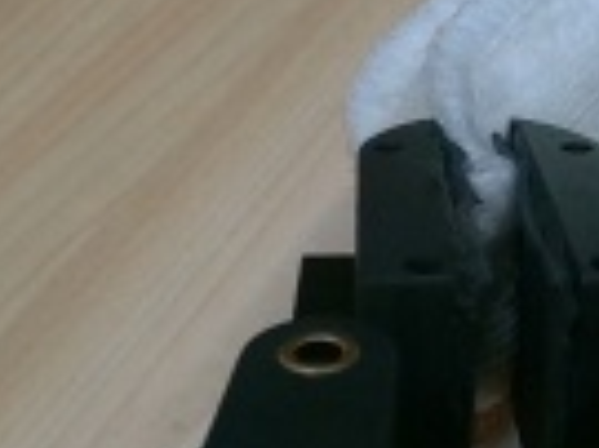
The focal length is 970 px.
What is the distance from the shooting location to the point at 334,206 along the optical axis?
0.664 ft

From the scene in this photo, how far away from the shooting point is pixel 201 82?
0.748ft

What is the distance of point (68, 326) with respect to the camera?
204mm

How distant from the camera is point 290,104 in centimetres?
21.8

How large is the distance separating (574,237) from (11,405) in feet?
0.48

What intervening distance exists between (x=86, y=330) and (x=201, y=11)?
0.09 m

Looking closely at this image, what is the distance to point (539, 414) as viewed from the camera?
8.3 centimetres

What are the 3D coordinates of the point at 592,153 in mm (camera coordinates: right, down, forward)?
(29, -7, 92)

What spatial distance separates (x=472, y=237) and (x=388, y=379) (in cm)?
2.9

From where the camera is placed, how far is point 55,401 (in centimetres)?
19.6

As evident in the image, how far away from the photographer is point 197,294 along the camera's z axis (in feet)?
0.66

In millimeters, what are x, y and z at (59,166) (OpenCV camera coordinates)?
(-53, -13, 225)

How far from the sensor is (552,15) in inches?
4.02

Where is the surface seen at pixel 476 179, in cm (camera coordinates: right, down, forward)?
(1.8, -0.5, 9.7)

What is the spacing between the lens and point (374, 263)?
0.254 feet
